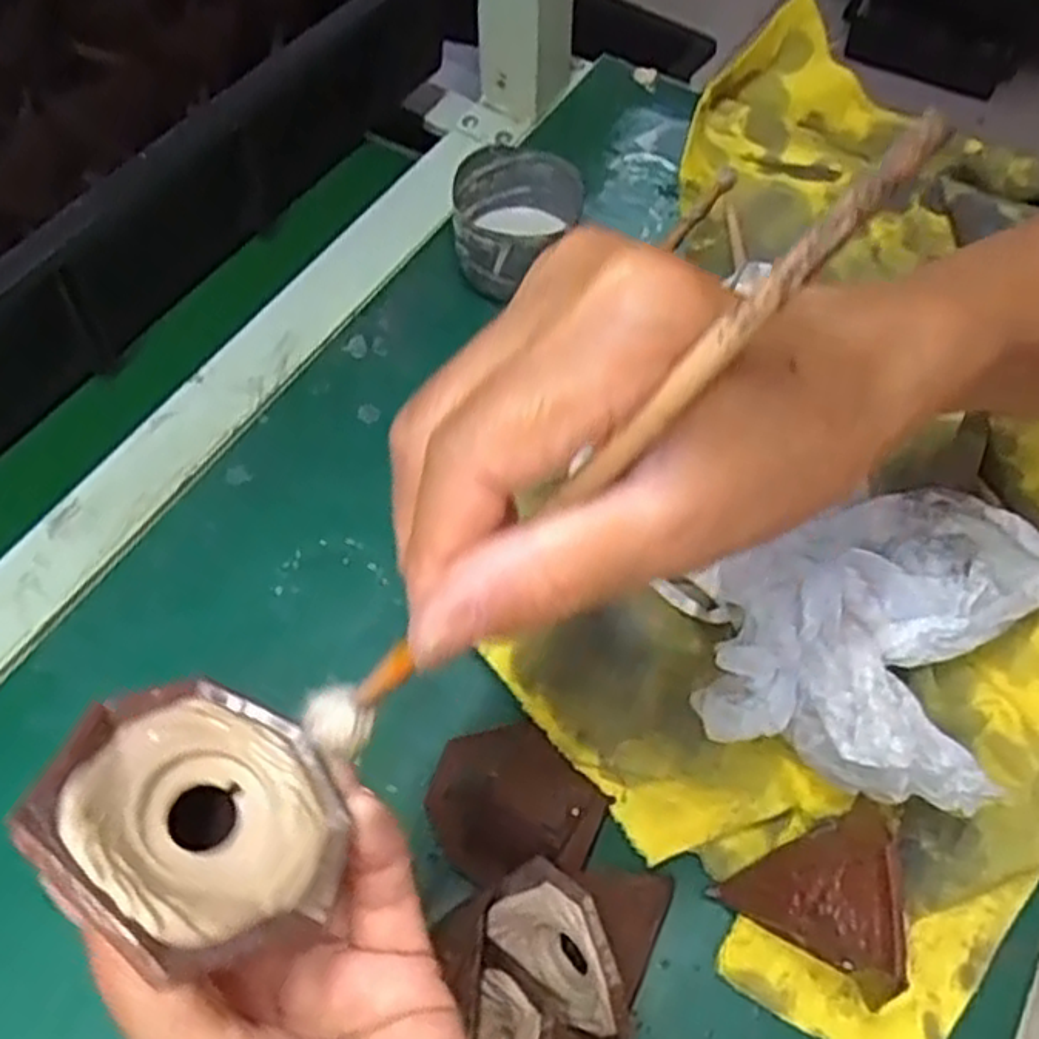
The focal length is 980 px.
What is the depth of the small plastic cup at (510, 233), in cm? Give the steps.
Opposite edges: (504, 145), (504, 303)
Actual size across the line of sight ≈ 8.3 cm
Size in the image = 303 - 145 = 158 px
Depth = focal length * actual size / size in the image = 980 * 8.3 / 158 = 51.5 cm
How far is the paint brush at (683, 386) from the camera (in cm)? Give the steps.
Opposite edges: (941, 116), (316, 746)
Actual size across the line of sight ≈ 16.9 cm
Size in the image = sqrt((941 - 316)^2 + (746 - 116)^2) = 887 px
Depth = focal length * actual size / size in the image = 980 * 16.9 / 887 = 18.7 cm
